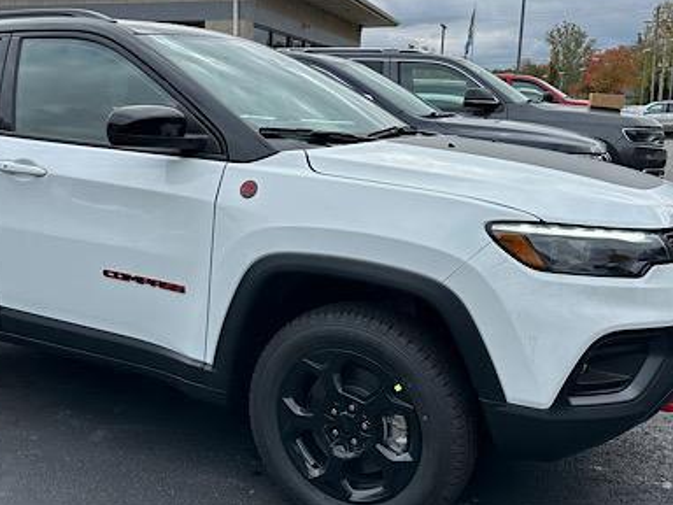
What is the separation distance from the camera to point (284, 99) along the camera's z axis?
11.6 feet

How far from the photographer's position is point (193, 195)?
2957 millimetres

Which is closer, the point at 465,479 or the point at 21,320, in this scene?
the point at 465,479

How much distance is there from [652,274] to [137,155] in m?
1.85

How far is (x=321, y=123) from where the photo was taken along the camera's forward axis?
3447mm

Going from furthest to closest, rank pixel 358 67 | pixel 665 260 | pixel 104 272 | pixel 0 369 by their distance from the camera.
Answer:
1. pixel 358 67
2. pixel 0 369
3. pixel 104 272
4. pixel 665 260

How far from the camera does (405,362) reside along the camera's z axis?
2.67 meters

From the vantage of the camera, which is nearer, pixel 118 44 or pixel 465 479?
pixel 465 479

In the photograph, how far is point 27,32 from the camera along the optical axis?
11.6 feet

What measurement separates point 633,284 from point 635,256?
0.30 feet

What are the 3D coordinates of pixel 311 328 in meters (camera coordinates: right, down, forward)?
(-0.09, 0.26, 2.82)

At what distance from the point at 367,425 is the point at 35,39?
7.22 feet

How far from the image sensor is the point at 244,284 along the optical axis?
9.43 ft

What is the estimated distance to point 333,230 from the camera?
271 cm

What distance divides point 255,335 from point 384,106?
403 centimetres

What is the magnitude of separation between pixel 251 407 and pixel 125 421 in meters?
1.06

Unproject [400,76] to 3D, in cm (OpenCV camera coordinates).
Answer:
(69, -195, 915)

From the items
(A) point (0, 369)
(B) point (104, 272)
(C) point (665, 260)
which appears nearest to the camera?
(C) point (665, 260)

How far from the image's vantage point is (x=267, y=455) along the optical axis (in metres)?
3.01

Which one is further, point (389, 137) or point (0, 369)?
point (0, 369)

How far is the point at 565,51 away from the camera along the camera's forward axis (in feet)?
268

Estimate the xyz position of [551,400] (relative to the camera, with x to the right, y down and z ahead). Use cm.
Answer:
(64, 45, 254)

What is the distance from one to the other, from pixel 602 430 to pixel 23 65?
275 centimetres
